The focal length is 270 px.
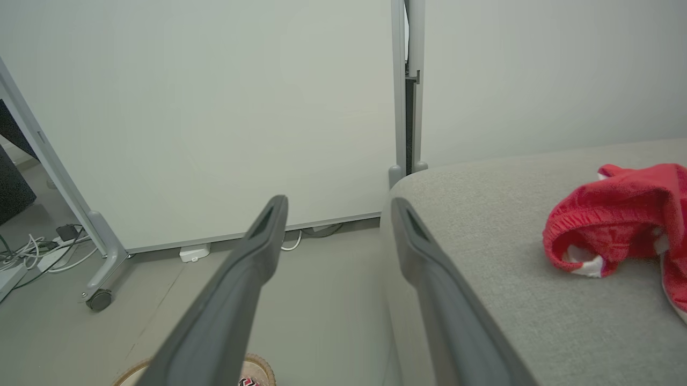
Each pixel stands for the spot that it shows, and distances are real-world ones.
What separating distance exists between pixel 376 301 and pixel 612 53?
915mm

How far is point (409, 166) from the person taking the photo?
2.682 ft

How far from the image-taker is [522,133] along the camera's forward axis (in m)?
0.763

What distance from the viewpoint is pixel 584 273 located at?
9.31 inches

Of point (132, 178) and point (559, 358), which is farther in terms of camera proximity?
point (132, 178)

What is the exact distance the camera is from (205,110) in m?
0.677

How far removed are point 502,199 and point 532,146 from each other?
57.0cm

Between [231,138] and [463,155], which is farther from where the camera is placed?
[463,155]

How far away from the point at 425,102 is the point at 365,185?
293 millimetres

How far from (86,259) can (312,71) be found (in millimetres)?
1148

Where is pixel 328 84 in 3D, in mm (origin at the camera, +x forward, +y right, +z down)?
(668, -31, -274)

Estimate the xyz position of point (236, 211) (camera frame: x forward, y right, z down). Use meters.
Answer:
(0.834, -0.332, 0.063)

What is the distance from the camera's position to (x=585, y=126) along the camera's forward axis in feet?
2.485

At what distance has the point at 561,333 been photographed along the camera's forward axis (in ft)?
0.677

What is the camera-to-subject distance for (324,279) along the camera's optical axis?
0.757 meters

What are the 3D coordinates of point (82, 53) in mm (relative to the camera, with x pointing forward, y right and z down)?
(592, -618, -332)

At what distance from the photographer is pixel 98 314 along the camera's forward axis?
743mm

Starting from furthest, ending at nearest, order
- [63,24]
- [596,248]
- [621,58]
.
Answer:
[621,58] > [63,24] > [596,248]

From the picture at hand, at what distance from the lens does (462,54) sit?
648 mm

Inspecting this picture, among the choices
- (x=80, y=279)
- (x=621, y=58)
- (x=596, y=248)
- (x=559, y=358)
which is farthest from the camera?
(x=80, y=279)

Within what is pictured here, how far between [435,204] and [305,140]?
446 mm

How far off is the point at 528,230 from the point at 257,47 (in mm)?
655

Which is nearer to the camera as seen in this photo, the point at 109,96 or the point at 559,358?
the point at 559,358
